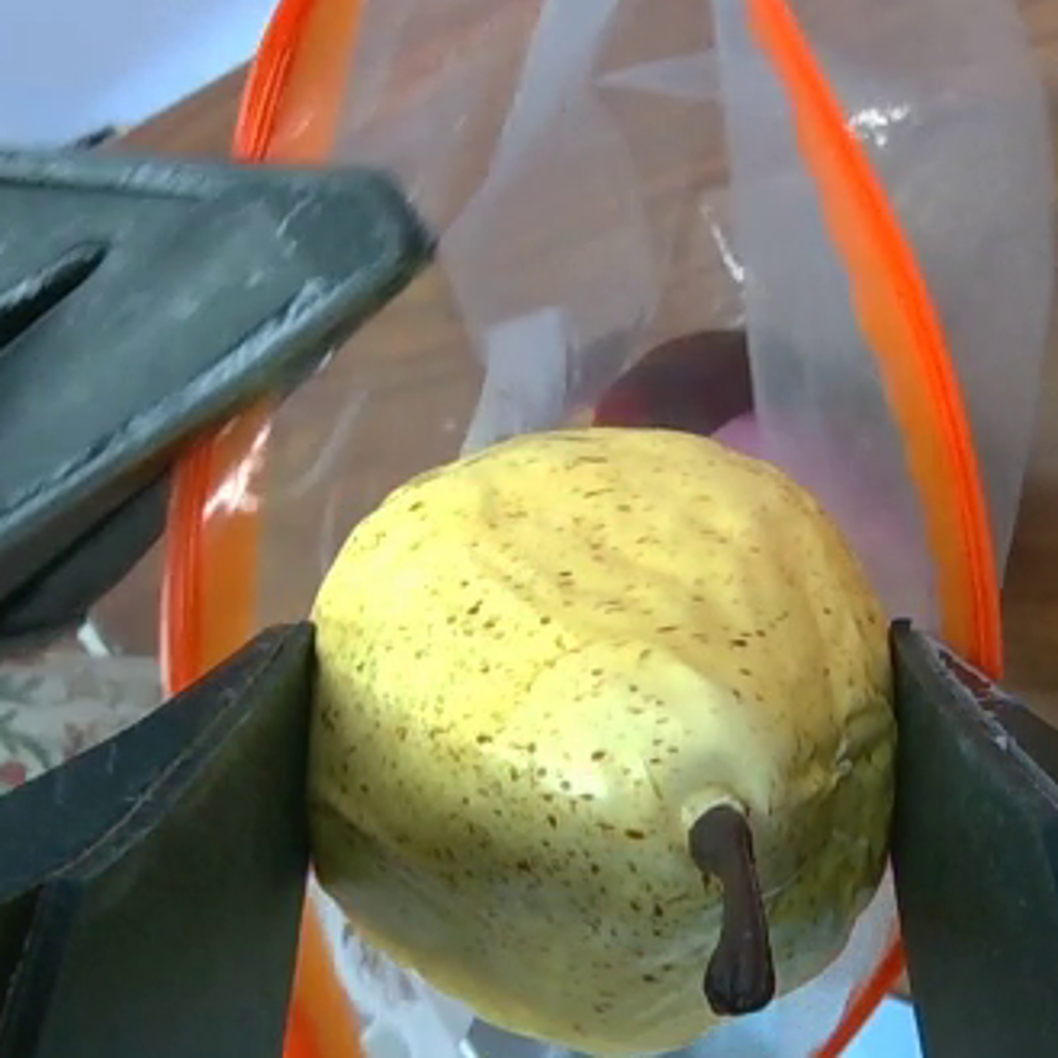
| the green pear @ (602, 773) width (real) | 6.0 cm. |
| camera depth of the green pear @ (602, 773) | 11.4 cm. |
